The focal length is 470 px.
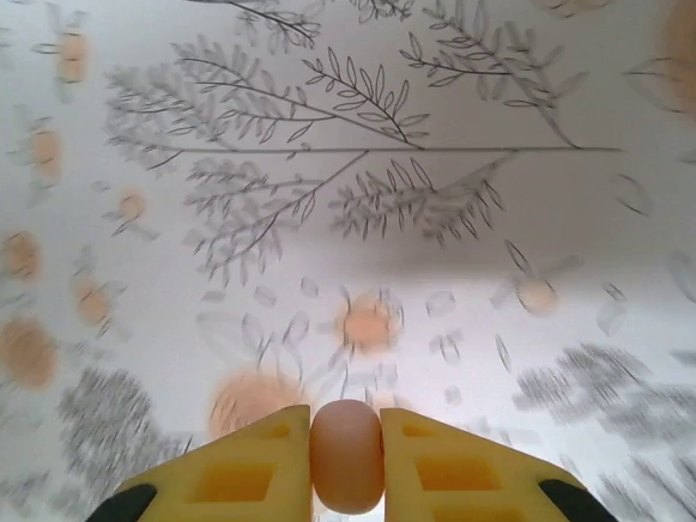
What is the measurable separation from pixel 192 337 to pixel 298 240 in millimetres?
53

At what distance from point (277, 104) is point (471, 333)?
0.088m

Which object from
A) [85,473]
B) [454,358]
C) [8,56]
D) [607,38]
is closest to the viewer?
[607,38]

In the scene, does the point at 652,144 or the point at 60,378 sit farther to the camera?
the point at 60,378

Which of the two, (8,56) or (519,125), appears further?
(8,56)

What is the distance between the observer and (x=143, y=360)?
0.551 feet

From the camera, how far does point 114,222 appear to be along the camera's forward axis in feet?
0.533

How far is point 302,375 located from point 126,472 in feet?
0.291

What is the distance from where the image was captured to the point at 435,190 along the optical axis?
13.0cm

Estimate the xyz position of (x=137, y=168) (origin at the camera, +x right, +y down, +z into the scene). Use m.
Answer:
(-0.071, -0.031, 0.156)

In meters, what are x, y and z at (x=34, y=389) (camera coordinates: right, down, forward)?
(-0.127, 0.052, 0.187)

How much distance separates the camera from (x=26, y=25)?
0.526 feet

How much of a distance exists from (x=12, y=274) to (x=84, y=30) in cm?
9.8

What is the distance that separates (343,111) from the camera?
0.133m

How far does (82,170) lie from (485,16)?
0.462 feet

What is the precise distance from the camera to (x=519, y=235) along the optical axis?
0.125m

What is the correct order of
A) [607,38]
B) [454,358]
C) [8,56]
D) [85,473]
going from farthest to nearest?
1. [85,473]
2. [8,56]
3. [454,358]
4. [607,38]

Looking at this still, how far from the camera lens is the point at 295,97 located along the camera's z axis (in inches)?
5.39

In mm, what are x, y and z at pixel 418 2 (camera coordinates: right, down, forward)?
(19, -69, 123)

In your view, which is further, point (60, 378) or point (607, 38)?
point (60, 378)

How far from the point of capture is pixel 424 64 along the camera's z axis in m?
0.125

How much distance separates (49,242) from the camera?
172 mm

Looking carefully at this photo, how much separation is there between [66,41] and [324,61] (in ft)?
0.313
